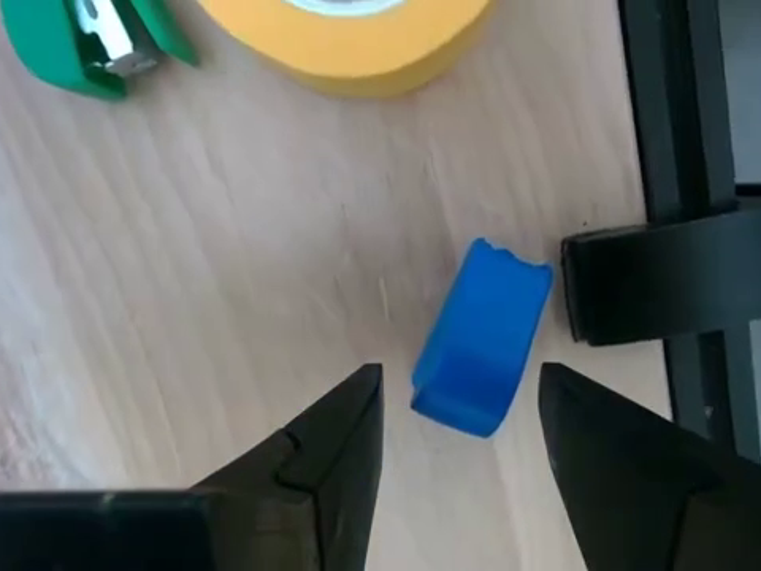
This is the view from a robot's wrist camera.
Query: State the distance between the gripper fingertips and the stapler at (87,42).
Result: 3.9 in
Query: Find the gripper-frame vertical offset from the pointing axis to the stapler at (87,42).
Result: 2.6 in up
